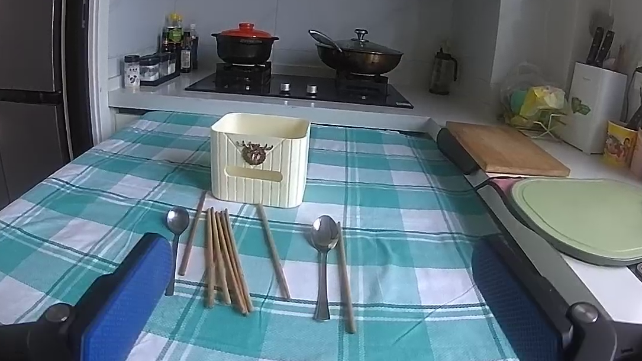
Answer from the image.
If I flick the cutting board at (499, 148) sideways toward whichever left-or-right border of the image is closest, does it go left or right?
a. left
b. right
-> b.
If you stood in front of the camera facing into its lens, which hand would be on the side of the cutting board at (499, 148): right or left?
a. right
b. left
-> b.
